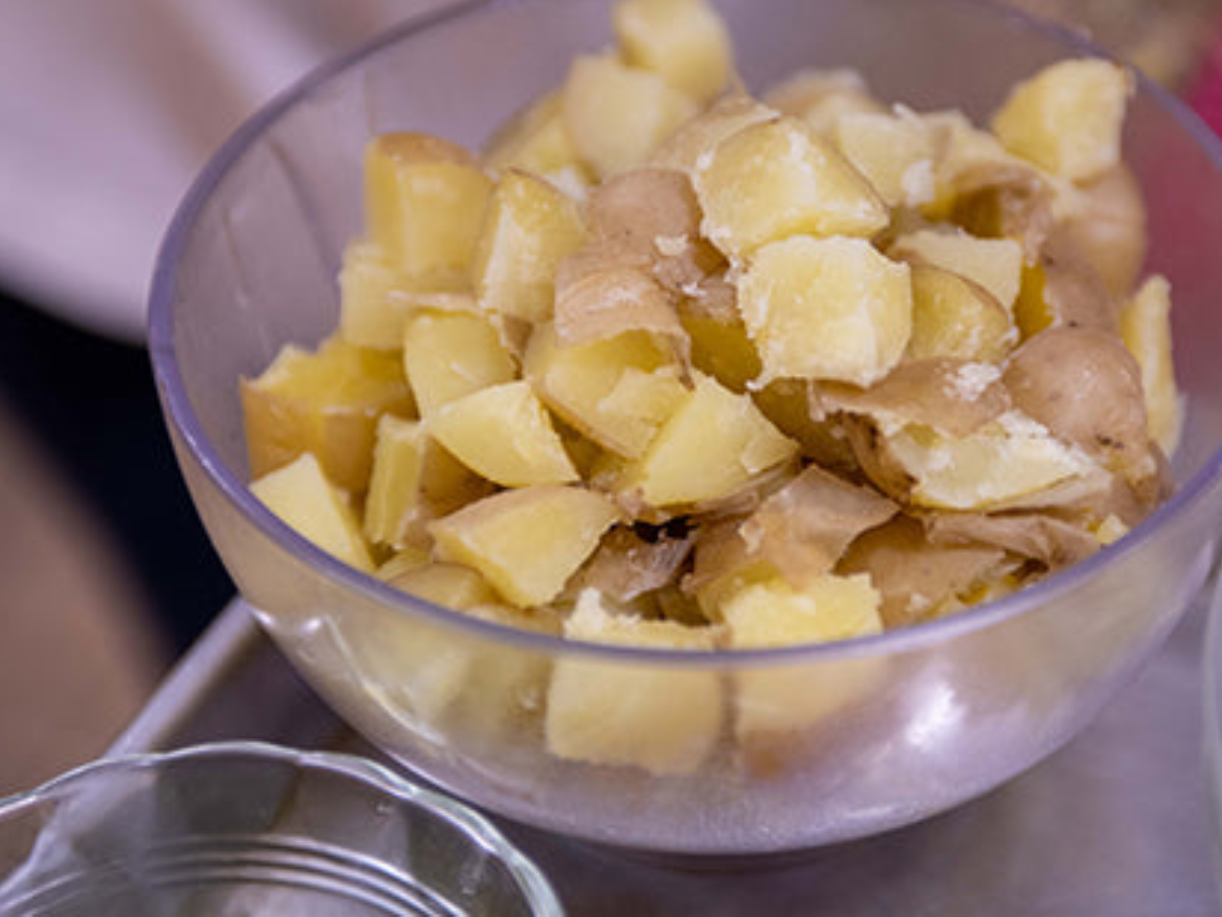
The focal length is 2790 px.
How far is the stack of potato cubes located at (731,363) to the potato with skin located at (526,538)? Give it in millimeters. No need to be exact. Answer: 49 millimetres
How far would I have to move to get from the bowl of diced potato located at (722,393) to the spot at pixel (197,710) in a straight line? Give it in millimeters. No need to be exact. Answer: 127 millimetres
Find the distance between the potato with skin located at (526,538) and the camera. Give it in millimeters. No need to be exact. Answer: 454 millimetres
